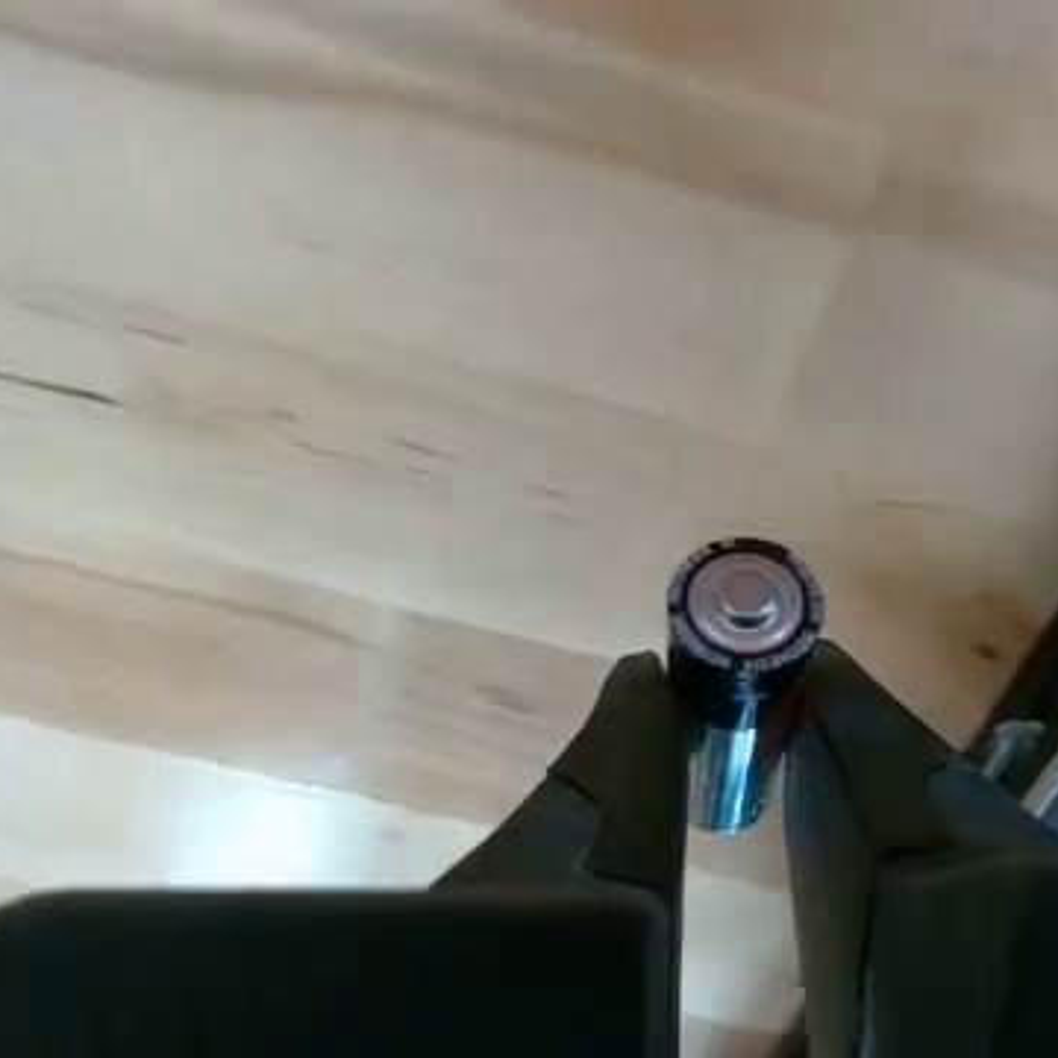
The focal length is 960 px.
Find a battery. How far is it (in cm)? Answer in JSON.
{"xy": [747, 598], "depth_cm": 9.1}
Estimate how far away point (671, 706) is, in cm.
9.2
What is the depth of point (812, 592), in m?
0.092
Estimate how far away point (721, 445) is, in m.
0.142
